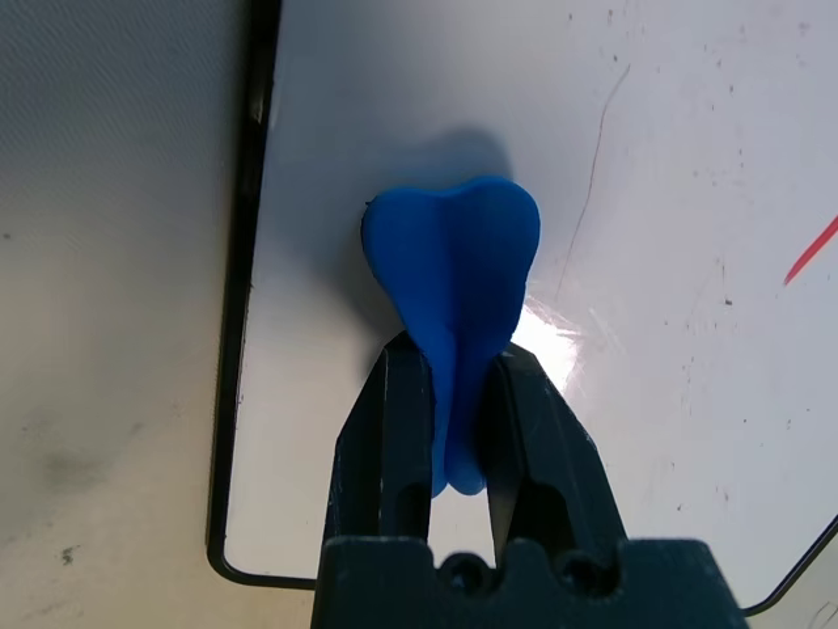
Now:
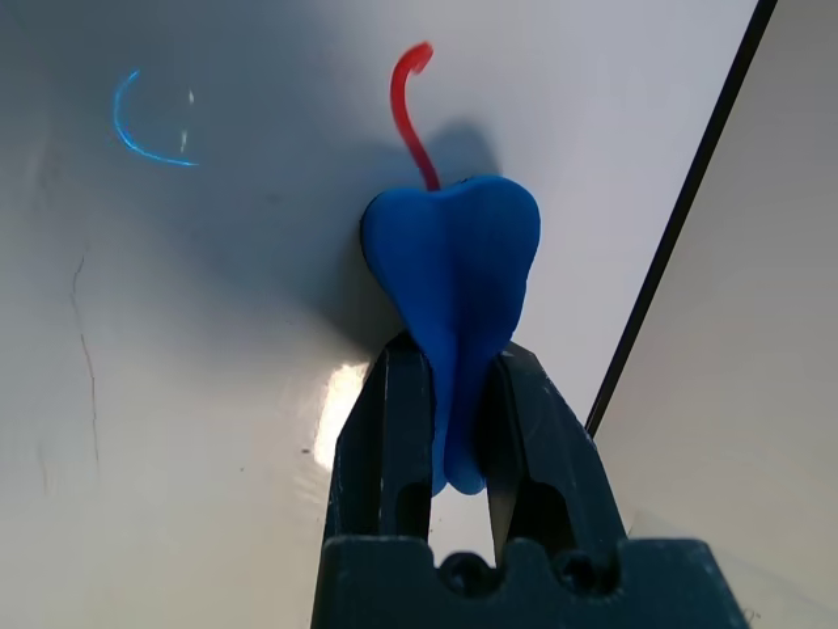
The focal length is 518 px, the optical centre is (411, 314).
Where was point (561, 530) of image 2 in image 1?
on the gripper
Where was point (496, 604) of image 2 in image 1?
on the gripper
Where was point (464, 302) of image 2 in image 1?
moved
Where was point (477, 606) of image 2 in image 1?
on the gripper
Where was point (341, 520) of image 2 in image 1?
on the gripper
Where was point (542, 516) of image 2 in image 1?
on the gripper
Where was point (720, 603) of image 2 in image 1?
on the gripper
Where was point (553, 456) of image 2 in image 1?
on the gripper
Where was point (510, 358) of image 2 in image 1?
on the gripper
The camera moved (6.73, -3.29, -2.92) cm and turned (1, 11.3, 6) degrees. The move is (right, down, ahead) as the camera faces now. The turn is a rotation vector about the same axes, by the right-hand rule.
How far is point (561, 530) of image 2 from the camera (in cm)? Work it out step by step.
Match in image 1: it moves with the camera, so can't triangulate
Depth ≈ 7.8 cm
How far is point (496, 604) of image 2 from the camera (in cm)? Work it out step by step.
Match in image 1: it moves with the camera, so can't triangulate
Depth ≈ 5.9 cm
